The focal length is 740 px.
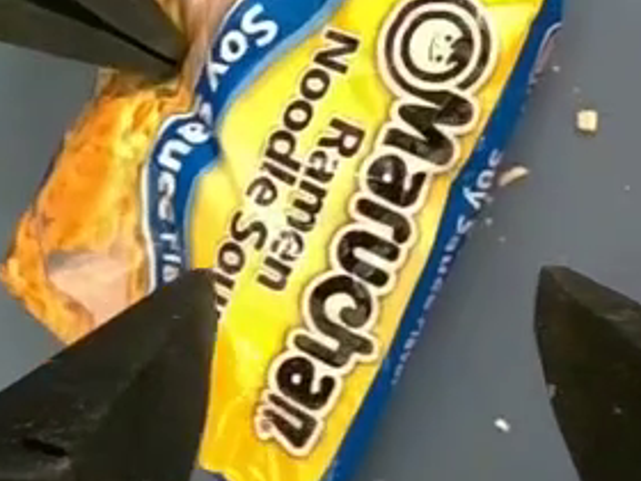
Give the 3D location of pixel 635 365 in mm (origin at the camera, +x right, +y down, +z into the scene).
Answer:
(34, 13, 80)

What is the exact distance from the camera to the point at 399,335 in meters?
0.15

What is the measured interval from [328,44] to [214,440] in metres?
0.09

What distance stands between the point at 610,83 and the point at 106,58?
0.11 meters

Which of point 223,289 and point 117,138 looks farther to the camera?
point 117,138

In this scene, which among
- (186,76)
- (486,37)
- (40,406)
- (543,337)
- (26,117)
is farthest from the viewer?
(26,117)

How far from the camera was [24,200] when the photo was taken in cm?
23.2

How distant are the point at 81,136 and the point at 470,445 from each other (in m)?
0.12

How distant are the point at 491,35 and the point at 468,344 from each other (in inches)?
2.54

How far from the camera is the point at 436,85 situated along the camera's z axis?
143 mm

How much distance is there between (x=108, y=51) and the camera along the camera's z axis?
0.550 feet

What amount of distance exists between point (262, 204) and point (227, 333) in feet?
0.09

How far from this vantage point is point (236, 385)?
15.5 cm

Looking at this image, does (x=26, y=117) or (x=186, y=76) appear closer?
(x=186, y=76)

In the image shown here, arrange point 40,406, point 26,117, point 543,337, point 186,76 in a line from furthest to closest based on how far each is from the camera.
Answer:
point 26,117 → point 186,76 → point 543,337 → point 40,406

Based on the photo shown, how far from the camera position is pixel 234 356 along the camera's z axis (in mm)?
155

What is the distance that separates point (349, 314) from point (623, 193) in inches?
2.36

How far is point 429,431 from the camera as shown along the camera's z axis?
0.536 ft

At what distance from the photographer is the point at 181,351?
87 mm

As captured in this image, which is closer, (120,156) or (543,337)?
(543,337)

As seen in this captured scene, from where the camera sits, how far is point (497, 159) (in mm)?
161

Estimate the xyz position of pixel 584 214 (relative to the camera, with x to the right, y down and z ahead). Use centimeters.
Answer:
(5.4, -0.5, 15.1)

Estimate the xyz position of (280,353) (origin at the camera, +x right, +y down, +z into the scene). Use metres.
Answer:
(-0.008, 0.022, 0.152)
